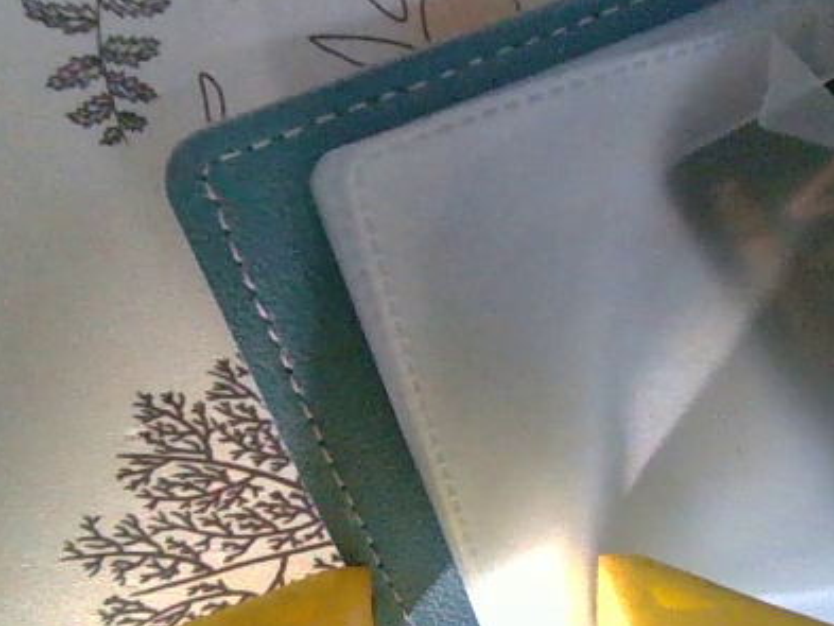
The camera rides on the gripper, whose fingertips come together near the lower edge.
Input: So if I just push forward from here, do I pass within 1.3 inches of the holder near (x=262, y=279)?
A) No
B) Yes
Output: A
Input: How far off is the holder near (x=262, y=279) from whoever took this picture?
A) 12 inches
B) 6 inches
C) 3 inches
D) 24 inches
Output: C
